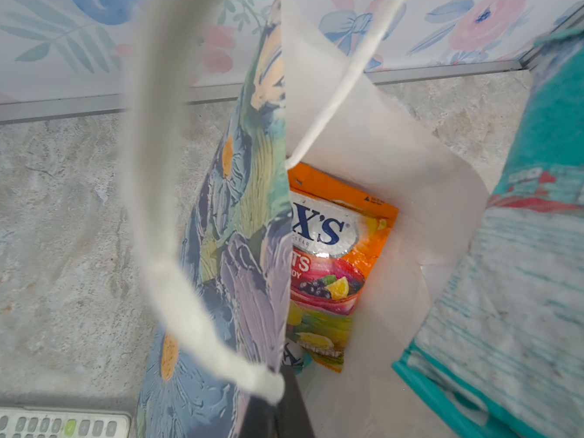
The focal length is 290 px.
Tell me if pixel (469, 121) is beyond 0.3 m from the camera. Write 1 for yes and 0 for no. 1
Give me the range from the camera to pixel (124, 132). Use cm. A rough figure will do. Around 35 cm.
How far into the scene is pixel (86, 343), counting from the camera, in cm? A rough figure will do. I'd estimate 29 cm.
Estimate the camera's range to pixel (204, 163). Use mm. That's 378 mm.
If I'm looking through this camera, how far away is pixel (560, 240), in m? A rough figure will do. About 0.09 m.
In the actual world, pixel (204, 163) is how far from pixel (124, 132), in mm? They're about 103 mm apart.
